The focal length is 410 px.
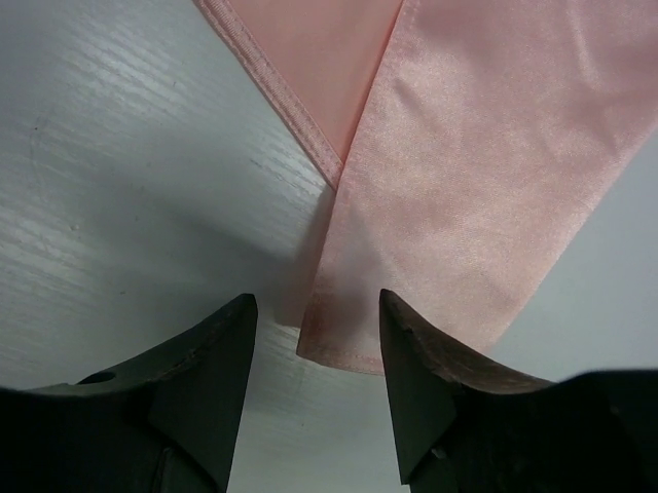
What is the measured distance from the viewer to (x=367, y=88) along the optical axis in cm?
14.8

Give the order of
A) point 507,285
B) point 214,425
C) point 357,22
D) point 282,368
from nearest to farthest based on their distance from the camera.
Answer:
point 214,425, point 357,22, point 282,368, point 507,285

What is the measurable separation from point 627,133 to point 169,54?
21.8 centimetres

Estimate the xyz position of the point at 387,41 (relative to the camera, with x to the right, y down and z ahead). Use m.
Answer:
(0.020, -0.076, 0.147)

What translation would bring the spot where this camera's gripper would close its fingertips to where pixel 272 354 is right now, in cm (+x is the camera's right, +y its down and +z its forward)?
(-1.8, 2.2, 1.1)

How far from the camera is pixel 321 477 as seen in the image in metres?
0.184

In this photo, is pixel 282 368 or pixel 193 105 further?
pixel 282 368

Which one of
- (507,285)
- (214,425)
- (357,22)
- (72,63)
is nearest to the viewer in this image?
(214,425)

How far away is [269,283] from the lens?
0.152 meters

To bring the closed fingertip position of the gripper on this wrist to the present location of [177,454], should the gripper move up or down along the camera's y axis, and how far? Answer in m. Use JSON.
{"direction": "down", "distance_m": 0.018}

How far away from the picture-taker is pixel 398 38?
0.484 ft

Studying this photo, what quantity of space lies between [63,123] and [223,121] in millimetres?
46

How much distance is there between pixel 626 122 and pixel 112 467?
252mm

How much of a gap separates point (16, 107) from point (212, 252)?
6.8cm

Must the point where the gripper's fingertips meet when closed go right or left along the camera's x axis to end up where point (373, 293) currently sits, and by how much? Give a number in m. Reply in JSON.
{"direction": "right", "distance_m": 0.023}

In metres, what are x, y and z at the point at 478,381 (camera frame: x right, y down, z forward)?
(0.025, 0.023, 0.069)

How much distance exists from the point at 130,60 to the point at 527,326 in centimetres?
21.1

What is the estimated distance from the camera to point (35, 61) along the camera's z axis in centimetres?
11.1

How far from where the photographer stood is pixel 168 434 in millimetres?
68

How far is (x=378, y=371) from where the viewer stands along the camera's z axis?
181 mm

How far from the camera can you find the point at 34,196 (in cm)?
11.9

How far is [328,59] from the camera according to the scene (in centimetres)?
14.0

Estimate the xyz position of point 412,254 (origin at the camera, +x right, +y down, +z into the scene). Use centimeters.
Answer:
(3.5, 0.2, 17.3)

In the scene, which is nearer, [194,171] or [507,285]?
[194,171]

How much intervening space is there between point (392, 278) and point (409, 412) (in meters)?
0.086

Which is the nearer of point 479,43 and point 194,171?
point 194,171

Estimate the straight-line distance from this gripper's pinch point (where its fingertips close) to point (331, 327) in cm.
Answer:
2.1
